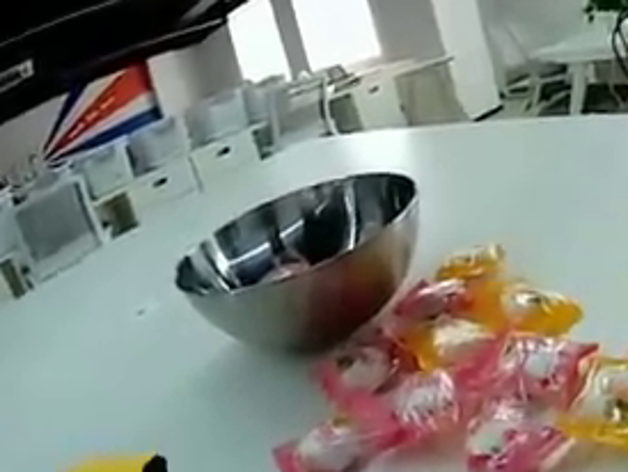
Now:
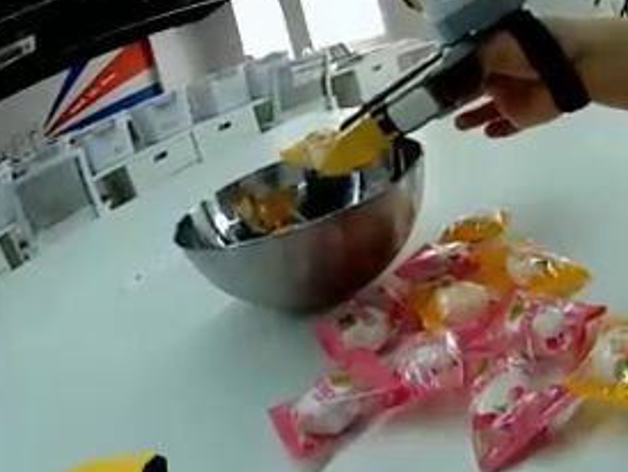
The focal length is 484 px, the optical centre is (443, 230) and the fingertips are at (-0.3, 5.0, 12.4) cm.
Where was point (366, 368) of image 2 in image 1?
[365, 409]
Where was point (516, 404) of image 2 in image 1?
[510, 445]
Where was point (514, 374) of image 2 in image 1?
[507, 416]
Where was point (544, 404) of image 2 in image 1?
[536, 444]
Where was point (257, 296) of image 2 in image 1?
[258, 338]
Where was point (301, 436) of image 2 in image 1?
out of view
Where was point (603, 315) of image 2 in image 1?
[595, 353]
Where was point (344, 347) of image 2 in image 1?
[344, 388]
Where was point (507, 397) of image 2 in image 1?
[501, 438]
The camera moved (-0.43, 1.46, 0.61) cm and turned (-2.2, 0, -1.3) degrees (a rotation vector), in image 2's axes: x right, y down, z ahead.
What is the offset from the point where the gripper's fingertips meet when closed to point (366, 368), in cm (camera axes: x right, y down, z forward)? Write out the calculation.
Same point in image 1: (365, 409)
Lens distortion: too large to triangulate
Depth by eye ≈ 25.1 cm
Right of the camera ≈ -4.2 cm
Down from the camera ≈ 7.4 cm
From the fingertips = (right, down, depth) − fingertips = (-4.2, 7.4, 25.1) − (-0.3, 5.0, 12.4) = (-3.9, 2.4, 12.7) cm
Between the fingers? no
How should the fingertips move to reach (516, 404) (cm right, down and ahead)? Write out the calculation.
Same point in image 1: (510, 445)
Lens distortion: too large to triangulate
Depth by eye ≈ 20.5 cm
Right of the camera ≈ 3.3 cm
Down from the camera ≈ 7.8 cm
From the fingertips = (right, down, depth) − fingertips = (3.3, 7.8, 20.5) − (-0.3, 5.0, 12.4) = (3.6, 2.8, 8.1) cm
Between the fingers? no
